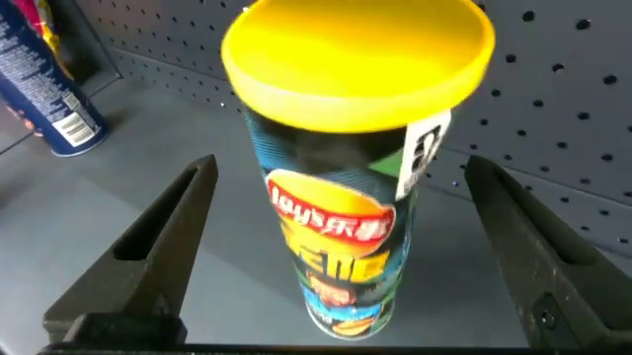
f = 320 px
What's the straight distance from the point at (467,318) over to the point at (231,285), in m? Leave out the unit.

0.174

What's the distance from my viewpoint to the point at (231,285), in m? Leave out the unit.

0.252

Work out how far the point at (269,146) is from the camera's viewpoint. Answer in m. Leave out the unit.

0.082

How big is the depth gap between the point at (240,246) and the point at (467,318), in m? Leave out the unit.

0.047

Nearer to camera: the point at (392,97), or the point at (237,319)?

point at (392,97)

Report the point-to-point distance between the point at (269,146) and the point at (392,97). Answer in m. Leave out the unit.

0.034

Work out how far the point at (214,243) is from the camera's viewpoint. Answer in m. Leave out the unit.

0.278

